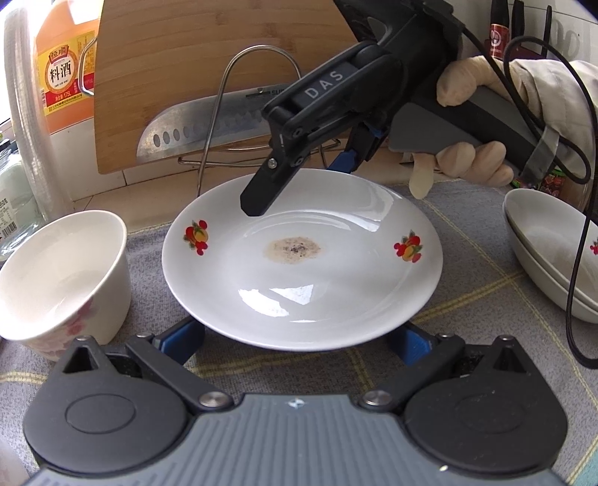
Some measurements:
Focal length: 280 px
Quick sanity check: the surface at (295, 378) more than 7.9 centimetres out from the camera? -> Yep
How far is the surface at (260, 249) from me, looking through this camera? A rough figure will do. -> Approx. 19 centimetres
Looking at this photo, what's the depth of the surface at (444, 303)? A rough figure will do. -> Approx. 16 centimetres
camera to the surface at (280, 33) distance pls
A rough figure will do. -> Approx. 22 centimetres
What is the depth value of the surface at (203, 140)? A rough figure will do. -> Approx. 23 centimetres
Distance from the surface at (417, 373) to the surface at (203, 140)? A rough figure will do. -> Approx. 24 centimetres
